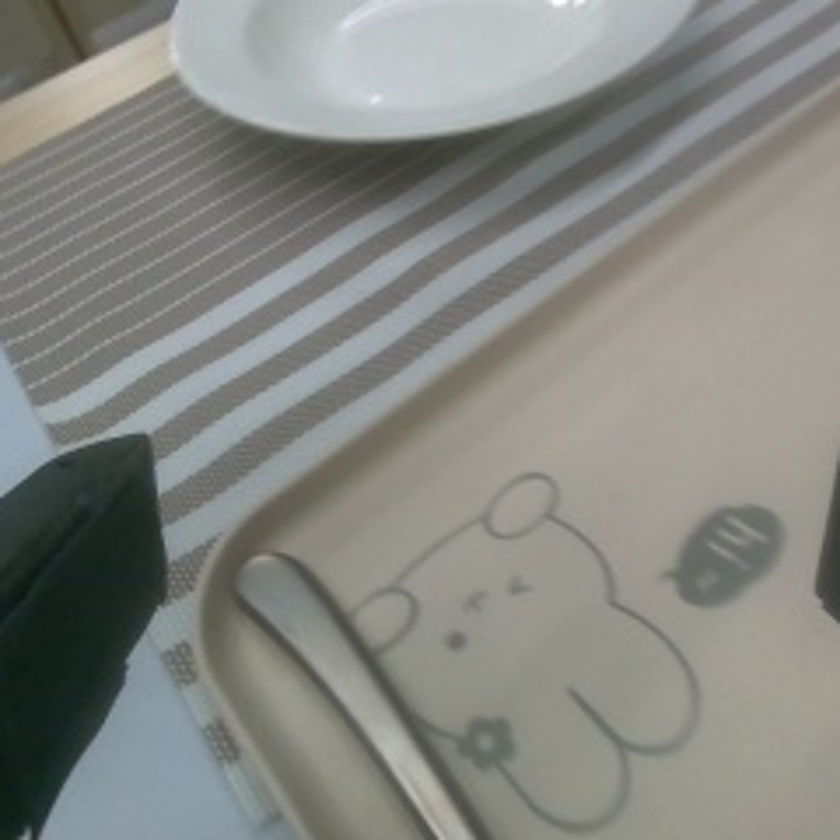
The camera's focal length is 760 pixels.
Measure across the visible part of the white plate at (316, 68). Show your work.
Actual span ~ 16.3 cm
Opposite edges: (180, 70), (624, 70)
Apparent span = 624 - 180 = 444 px
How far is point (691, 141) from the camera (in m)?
0.269
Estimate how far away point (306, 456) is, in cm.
21.8
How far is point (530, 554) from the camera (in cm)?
19.0
